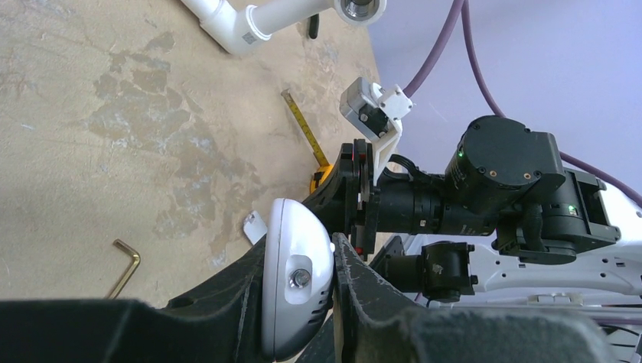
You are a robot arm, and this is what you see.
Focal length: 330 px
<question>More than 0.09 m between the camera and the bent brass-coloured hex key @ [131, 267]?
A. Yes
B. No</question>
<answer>A. Yes</answer>
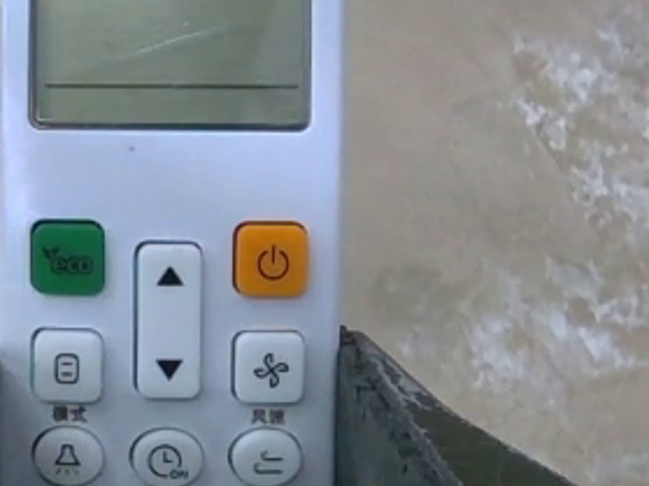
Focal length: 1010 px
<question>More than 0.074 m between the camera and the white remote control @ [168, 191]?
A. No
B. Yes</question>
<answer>B. Yes</answer>
